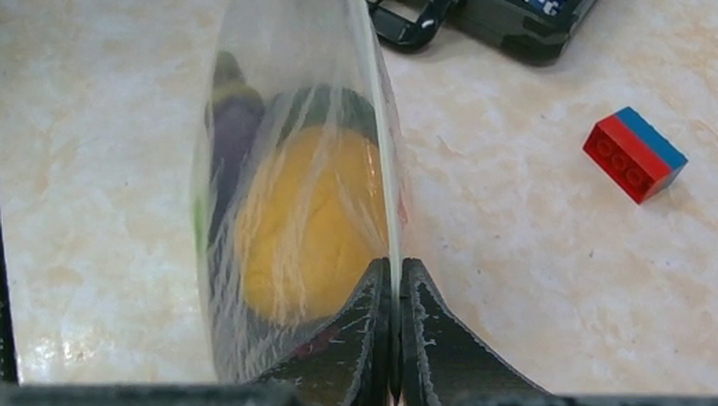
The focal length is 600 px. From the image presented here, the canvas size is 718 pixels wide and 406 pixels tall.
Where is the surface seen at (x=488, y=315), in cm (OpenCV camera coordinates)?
(8.5, 7.3, 38.4)

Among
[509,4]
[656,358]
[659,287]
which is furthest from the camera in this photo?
[509,4]

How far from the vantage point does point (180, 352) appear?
0.36m

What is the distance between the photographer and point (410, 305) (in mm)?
110

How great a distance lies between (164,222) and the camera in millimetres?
413

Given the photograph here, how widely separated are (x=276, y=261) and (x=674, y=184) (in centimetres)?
35.7

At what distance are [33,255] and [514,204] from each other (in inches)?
12.68

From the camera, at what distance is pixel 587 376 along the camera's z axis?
14.31 inches

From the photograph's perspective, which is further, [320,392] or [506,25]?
[506,25]

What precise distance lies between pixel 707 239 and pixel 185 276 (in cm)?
37.1

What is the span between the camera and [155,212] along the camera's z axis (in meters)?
0.42

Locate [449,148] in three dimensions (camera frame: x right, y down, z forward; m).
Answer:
(0.071, -0.042, 0.460)

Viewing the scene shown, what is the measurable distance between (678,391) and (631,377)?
0.100 ft

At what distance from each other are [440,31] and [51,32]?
0.33 meters

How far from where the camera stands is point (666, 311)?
1.278 ft

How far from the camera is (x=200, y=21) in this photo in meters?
0.53

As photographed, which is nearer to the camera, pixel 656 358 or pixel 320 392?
pixel 320 392

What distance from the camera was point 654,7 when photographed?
57.8cm

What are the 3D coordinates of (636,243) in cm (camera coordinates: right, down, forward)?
(20.2, 2.9, 41.9)

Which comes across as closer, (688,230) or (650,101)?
(688,230)

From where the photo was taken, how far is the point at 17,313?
0.37 meters

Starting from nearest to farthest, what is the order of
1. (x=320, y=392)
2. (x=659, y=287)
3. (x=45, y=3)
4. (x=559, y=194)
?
(x=320, y=392) < (x=659, y=287) < (x=559, y=194) < (x=45, y=3)

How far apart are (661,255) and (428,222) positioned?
170 mm
